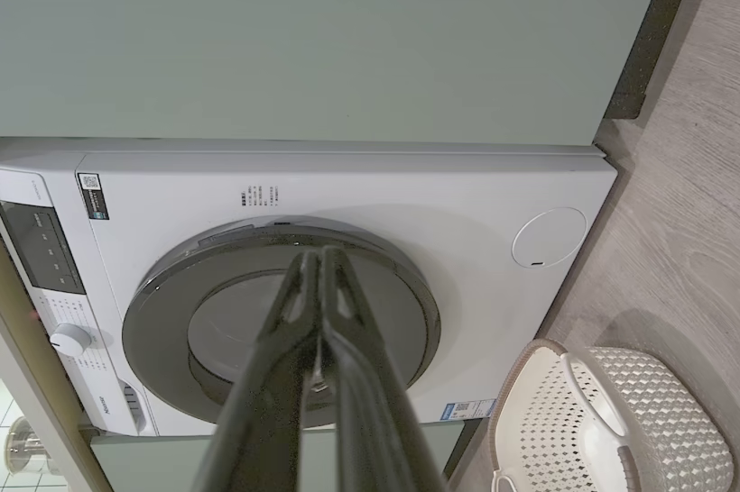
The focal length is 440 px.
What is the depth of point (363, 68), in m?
0.473
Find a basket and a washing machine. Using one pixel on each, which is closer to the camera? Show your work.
Basket: at (620, 405), depth ≈ 44.7 cm
Washing machine: at (159, 228), depth ≈ 54.9 cm
Depths: 44.7 < 54.9
Closer: basket
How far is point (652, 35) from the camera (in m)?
0.512
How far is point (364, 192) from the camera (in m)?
0.553
